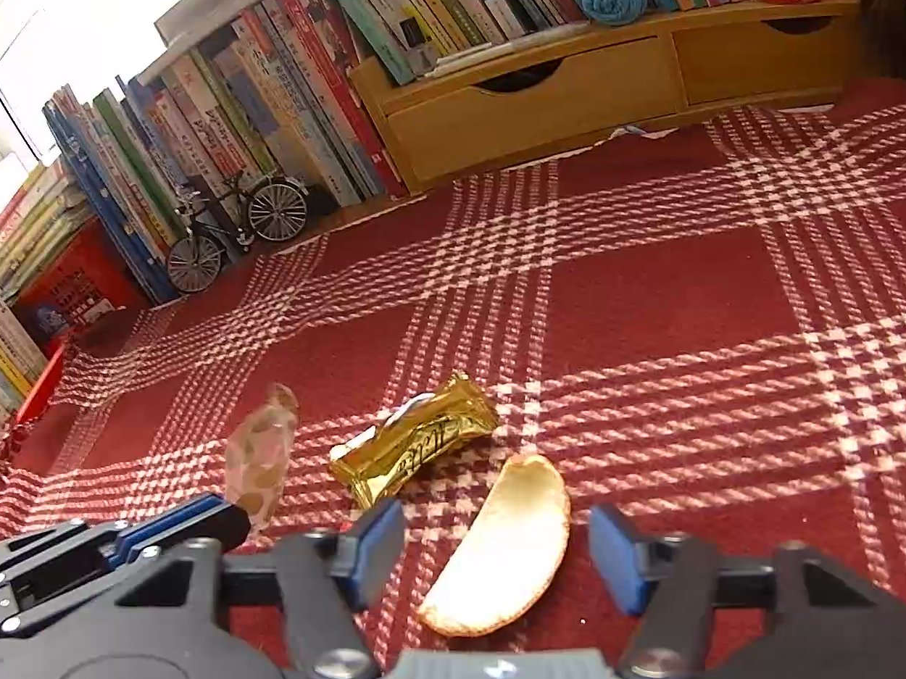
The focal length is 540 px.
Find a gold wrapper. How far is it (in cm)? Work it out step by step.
Position in the image: (414, 451)
Endpoints: (342, 484), (486, 395)
Apparent span = √((486 - 342)² + (484 - 395)²) = 169 px
True span ≈ 7.3 cm
Distance = focal length · true span / apparent span = 540 · 7.3 / 169 = 23.3 cm
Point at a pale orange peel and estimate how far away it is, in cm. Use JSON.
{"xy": [509, 541], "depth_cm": 18.4}
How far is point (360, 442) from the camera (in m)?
0.220
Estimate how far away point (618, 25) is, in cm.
35.3
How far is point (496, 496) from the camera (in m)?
0.202
